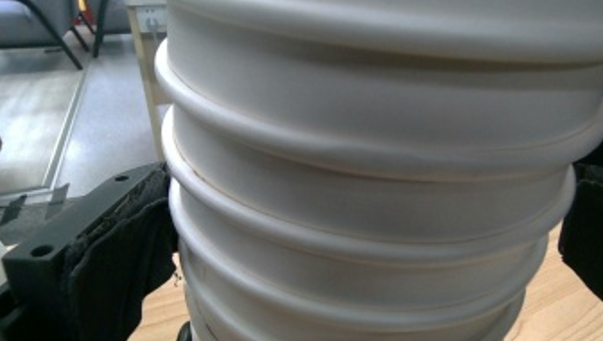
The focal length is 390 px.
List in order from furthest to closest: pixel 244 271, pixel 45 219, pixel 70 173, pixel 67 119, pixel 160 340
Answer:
pixel 67 119 > pixel 70 173 > pixel 45 219 > pixel 160 340 > pixel 244 271

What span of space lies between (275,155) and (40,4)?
3335 mm

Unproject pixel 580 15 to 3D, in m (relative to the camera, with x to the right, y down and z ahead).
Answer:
(0.030, -0.017, 0.040)

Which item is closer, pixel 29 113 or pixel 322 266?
pixel 322 266

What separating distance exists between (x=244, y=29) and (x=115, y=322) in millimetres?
58

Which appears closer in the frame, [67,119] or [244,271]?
[244,271]

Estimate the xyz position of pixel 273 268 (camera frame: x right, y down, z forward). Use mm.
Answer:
(-4, 14, 58)

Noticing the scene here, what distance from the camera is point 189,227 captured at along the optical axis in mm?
69

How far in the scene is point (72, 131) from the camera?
2028 millimetres

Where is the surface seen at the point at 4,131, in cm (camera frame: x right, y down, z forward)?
(-146.5, -19.1, 202.0)

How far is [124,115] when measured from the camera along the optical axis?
2209 mm

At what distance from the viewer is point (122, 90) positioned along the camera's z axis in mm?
2525

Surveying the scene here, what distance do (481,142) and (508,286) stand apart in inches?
1.19

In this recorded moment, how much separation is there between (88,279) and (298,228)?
0.037 metres

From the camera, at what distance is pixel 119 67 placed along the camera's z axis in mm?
2946

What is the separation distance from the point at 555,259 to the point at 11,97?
2.873m

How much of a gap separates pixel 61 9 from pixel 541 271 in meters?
3.411

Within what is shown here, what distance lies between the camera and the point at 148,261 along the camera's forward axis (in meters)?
0.080

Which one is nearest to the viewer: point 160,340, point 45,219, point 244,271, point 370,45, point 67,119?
point 370,45

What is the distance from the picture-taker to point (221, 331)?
0.072 meters

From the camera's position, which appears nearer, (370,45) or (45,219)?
(370,45)

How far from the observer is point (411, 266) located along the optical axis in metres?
0.052

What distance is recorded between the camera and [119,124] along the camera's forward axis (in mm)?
2104
